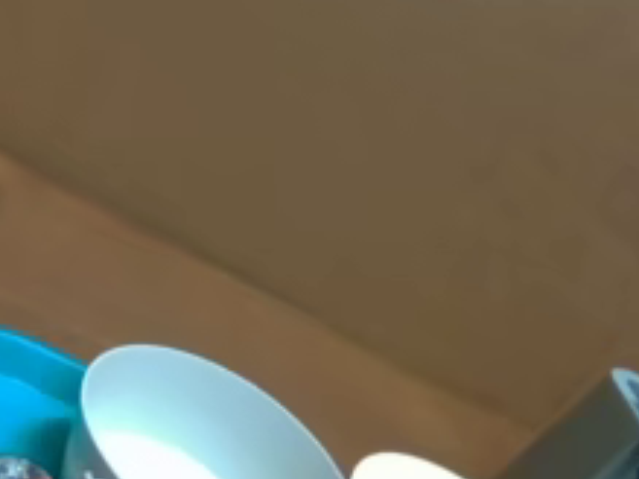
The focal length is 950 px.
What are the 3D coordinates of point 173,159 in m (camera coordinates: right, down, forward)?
(-0.095, -0.052, 0.615)

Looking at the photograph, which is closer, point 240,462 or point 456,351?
point 240,462

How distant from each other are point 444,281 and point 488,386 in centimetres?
8.8

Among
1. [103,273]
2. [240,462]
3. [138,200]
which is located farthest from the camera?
[138,200]

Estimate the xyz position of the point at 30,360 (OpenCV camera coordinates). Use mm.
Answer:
(-126, 53, 400)

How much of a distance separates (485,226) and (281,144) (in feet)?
0.462

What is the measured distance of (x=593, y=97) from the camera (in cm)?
62.1

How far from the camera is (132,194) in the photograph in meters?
0.622

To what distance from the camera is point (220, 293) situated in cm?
60.5

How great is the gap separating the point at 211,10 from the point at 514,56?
18.1 cm

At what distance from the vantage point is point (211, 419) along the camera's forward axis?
41.1 cm

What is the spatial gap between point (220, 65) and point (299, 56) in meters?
0.048

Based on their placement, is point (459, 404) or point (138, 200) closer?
point (138, 200)

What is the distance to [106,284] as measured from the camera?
20.77 inches

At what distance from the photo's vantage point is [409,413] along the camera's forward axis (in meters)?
0.619

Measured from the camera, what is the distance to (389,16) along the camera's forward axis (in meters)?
0.593

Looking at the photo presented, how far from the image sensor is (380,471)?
431 millimetres

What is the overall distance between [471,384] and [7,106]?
368 mm

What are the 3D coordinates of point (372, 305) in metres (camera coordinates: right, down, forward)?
(0.032, 0.045, 0.663)

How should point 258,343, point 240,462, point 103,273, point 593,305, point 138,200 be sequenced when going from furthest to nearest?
1. point 593,305
2. point 138,200
3. point 258,343
4. point 103,273
5. point 240,462

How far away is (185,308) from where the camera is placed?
55.9 cm

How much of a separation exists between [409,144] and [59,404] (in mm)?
306
